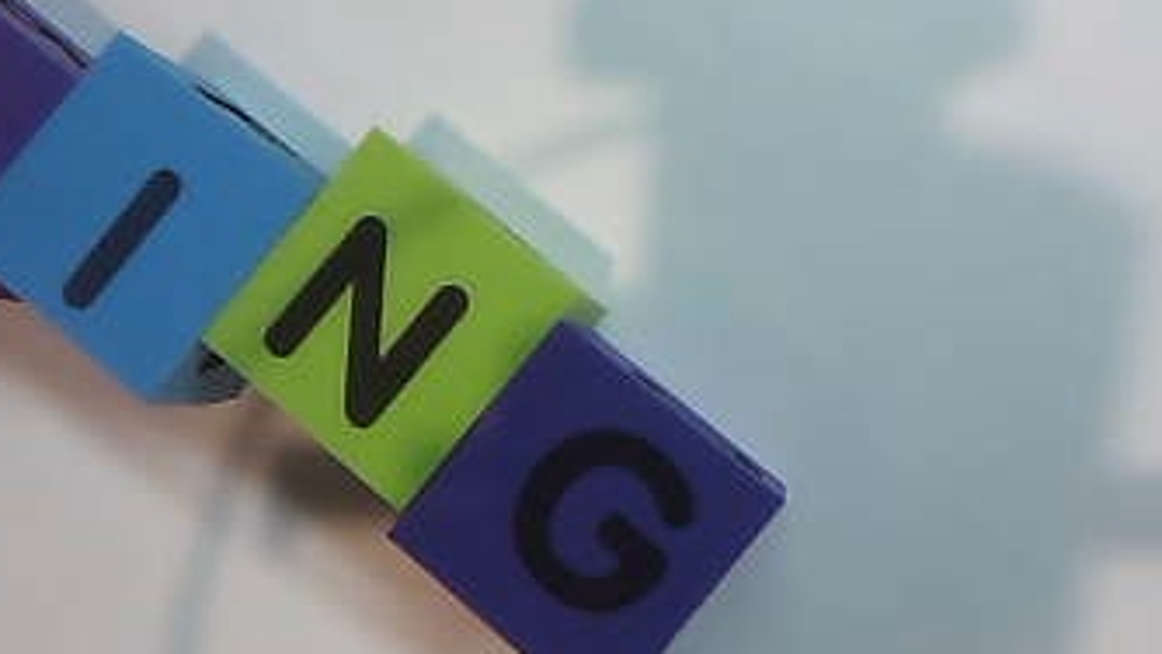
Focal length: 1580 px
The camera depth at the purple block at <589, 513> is 273 millimetres.
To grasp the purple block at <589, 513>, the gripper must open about 49 millimetres.
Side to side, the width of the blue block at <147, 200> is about 49 millimetres.
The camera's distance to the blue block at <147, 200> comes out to 292 millimetres.
